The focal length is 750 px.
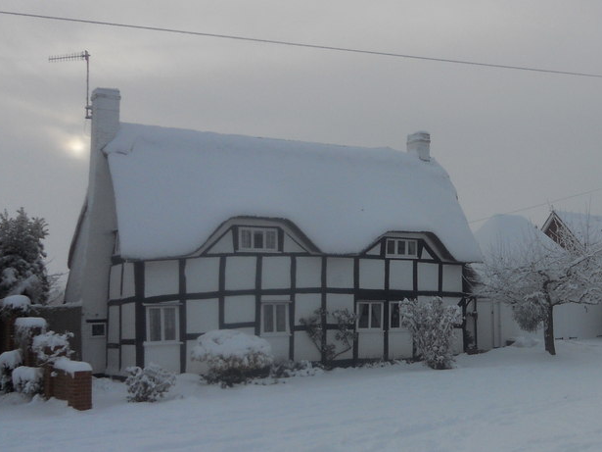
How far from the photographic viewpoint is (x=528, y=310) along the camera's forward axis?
2444 centimetres

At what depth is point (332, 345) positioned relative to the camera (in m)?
22.5

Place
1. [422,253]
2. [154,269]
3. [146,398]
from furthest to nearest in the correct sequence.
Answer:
[422,253]
[154,269]
[146,398]

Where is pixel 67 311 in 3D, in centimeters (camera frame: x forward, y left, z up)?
(2173, 680, -248)

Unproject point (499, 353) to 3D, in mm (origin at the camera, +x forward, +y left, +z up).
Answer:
(24707, -6566, -4205)

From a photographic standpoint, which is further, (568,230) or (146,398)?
(568,230)

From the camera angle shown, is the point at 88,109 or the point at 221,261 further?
the point at 88,109

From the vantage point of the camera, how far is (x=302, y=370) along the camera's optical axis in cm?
2120

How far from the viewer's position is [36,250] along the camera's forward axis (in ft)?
72.1

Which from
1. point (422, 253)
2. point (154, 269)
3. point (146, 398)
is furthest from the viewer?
point (422, 253)

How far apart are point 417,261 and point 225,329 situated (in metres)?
7.75

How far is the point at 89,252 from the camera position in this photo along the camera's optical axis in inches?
874

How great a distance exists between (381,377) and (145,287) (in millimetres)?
6727

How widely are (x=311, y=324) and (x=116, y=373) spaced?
5786 millimetres

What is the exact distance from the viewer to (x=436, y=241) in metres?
24.6

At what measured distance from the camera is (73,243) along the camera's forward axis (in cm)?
2453

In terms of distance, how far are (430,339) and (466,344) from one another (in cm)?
511

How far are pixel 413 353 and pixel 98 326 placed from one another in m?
10.00

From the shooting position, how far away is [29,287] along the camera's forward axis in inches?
823

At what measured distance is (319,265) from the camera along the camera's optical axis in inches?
900

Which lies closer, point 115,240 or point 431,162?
point 115,240

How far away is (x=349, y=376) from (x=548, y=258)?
7660 mm

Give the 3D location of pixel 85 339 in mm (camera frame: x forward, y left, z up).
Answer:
(21933, 6319, -3332)
